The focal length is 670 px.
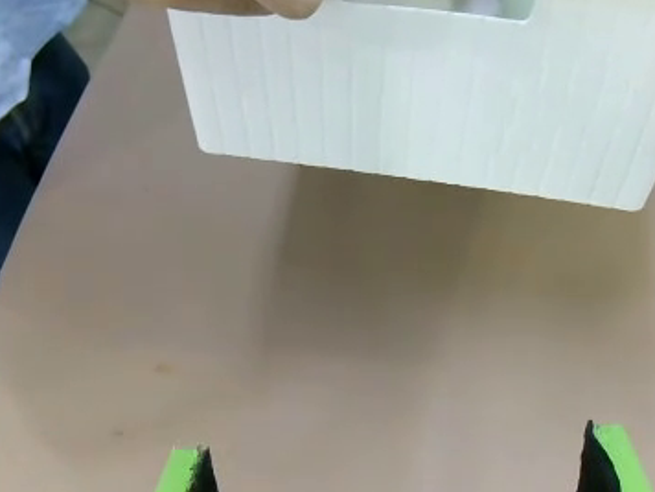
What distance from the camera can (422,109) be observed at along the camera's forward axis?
0.320 metres

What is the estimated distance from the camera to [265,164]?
0.557m

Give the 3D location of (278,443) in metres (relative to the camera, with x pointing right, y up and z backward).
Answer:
(-0.034, -0.136, -0.446)

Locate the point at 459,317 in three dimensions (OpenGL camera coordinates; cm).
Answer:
(9.3, -5.1, -46.6)

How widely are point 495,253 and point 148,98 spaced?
0.361 metres

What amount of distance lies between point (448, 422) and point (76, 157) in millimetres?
418

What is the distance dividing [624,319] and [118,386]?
378 millimetres

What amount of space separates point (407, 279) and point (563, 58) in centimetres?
23.8

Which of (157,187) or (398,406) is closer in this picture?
(398,406)

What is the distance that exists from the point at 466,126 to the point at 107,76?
45.5 cm

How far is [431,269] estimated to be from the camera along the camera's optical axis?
19.16 inches

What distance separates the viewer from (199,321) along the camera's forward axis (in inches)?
19.72

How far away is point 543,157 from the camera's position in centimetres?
32.8

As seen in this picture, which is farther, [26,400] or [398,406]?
[26,400]

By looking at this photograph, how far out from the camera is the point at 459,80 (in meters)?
0.303

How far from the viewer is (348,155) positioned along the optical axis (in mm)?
353

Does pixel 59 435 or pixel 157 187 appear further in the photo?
pixel 157 187

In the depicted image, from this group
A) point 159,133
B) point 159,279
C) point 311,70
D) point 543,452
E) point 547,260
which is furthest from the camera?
point 159,133

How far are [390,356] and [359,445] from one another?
0.066 m

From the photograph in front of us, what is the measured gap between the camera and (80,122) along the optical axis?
627mm

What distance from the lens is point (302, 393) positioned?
460 mm

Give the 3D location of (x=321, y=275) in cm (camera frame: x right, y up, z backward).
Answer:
(-0.5, -2.2, -50.0)

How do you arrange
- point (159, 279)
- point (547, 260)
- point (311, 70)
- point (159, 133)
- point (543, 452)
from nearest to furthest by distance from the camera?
1. point (311, 70)
2. point (543, 452)
3. point (547, 260)
4. point (159, 279)
5. point (159, 133)
